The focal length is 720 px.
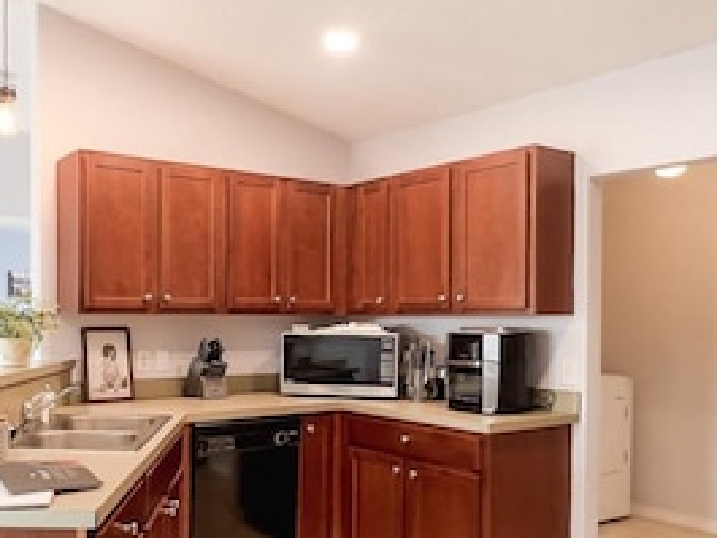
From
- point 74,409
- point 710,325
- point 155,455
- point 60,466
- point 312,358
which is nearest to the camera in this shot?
point 60,466

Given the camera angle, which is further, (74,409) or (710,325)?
(710,325)

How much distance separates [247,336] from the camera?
13.7 ft

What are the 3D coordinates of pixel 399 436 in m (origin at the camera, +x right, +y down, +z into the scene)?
(0.17, 0.84, 3.50)

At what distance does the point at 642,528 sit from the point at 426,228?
8.42 feet

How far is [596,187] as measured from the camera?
3.73 metres

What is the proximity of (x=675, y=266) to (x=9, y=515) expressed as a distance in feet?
15.2

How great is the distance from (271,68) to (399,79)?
0.66 meters

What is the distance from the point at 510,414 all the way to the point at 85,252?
213cm

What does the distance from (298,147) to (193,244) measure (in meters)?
1.15

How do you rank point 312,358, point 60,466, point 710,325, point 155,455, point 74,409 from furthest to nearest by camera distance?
point 710,325
point 312,358
point 74,409
point 155,455
point 60,466

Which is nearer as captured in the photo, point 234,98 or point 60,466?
point 60,466

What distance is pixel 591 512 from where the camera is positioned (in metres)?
3.56

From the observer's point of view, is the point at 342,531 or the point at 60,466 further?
the point at 342,531

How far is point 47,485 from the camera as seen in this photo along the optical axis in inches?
64.4

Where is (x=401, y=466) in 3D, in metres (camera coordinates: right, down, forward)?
(0.19, 0.98, 3.47)

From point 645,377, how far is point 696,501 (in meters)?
0.86

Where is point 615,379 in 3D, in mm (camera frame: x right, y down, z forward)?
(1608, 761, 4916)

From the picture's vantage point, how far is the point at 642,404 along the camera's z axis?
521 cm

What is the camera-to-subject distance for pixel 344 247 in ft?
14.0

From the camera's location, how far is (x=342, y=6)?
3.25 metres

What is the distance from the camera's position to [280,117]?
4431 millimetres

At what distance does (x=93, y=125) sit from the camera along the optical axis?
11.8ft
